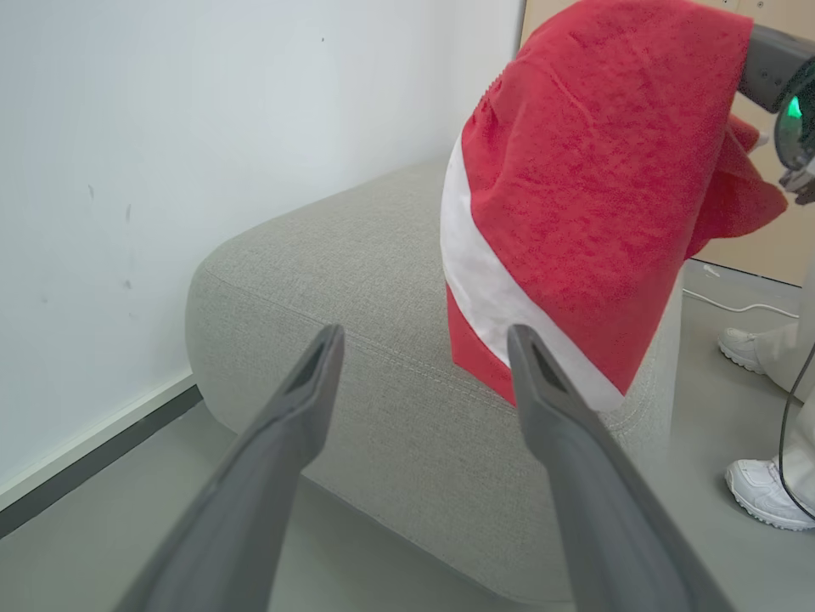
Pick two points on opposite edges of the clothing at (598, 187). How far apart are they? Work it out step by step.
Actual size ≈ 13.4 cm
Endpoints: (486, 93), (683, 258)
Apparent size = √((683 − 486)² + (258 − 93)²) = 257 px
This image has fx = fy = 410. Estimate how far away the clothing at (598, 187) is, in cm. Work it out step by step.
Distance = focal length × actual size / apparent size = 410 × 13.4 / 257 = 21.4 cm
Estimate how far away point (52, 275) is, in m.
0.471
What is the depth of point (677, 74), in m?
0.182
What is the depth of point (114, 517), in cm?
54.0
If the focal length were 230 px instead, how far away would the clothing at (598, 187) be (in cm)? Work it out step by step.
Distance = focal length × actual size / apparent size = 230 × 13.4 / 257 = 12.0 cm
